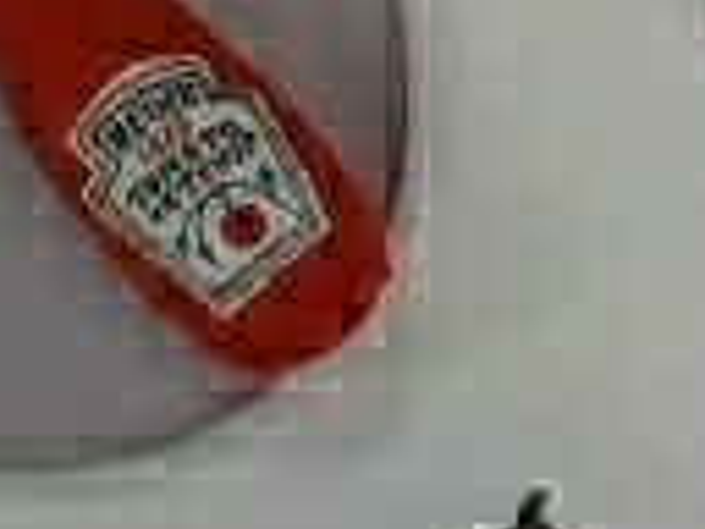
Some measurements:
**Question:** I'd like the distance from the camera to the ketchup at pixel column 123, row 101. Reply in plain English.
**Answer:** 48.5 cm from the camera.

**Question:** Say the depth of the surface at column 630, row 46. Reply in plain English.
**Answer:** 55.5 cm, roughly.

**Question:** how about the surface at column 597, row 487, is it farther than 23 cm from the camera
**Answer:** Yes

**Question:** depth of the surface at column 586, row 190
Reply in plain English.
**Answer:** Roughly 55.5 cm from the viewpoint.

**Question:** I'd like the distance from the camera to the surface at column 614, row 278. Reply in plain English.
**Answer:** Around 55.4 cm.

